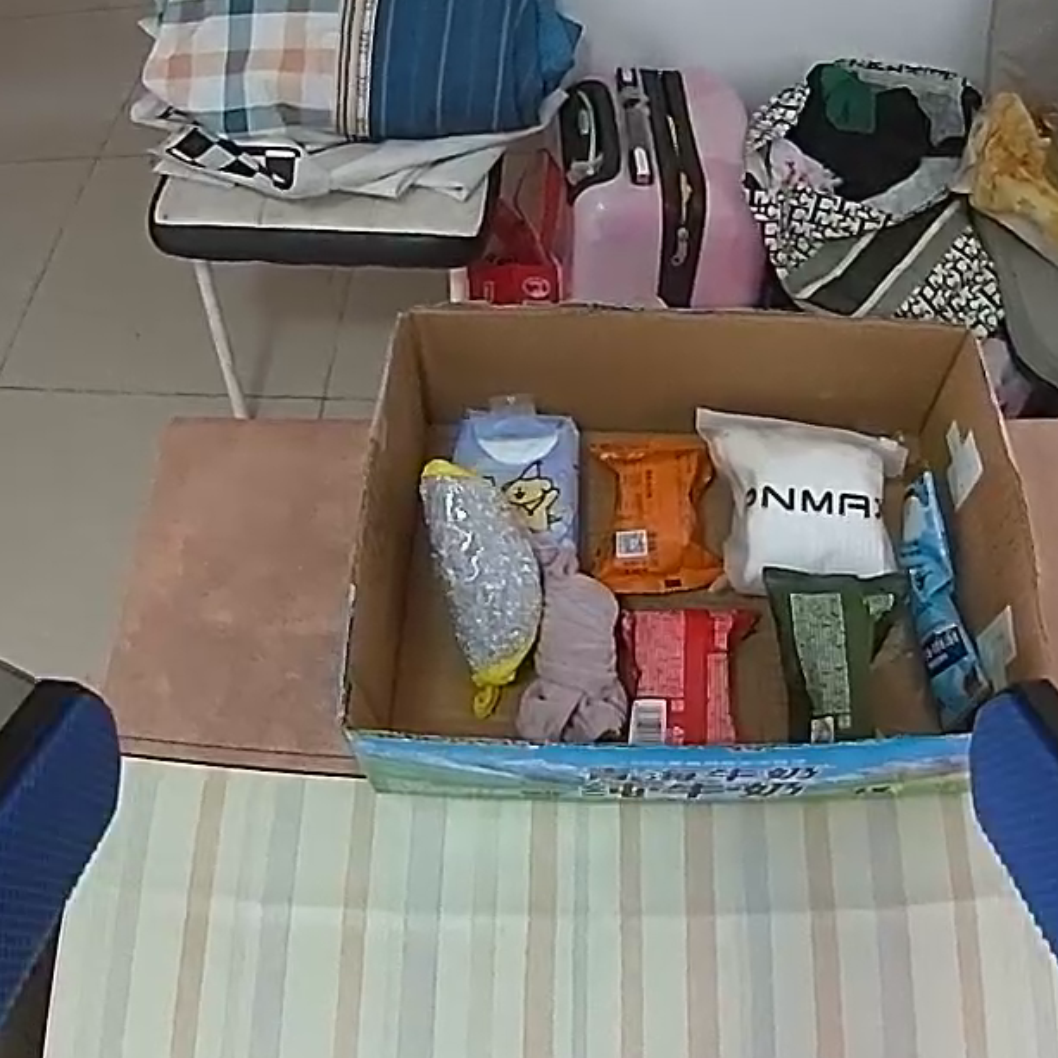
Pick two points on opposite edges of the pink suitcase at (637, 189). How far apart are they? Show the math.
True span ≈ 20.3 cm
Endpoints: (571, 193), (745, 185)
Apparent span = √((745 - 571)² + (193 - 185)²) = 174 px
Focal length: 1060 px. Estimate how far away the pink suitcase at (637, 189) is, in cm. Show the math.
Distance = focal length · true span / apparent span = 1060 · 20.3 / 174 = 123.7 cm
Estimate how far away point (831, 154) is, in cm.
131.3
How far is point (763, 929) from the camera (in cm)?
49.5
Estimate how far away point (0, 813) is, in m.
0.085
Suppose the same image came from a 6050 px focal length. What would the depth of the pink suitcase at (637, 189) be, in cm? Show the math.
Distance = focal length · true span / apparent span = 6050 · 20.3 / 174 = 705.8 cm
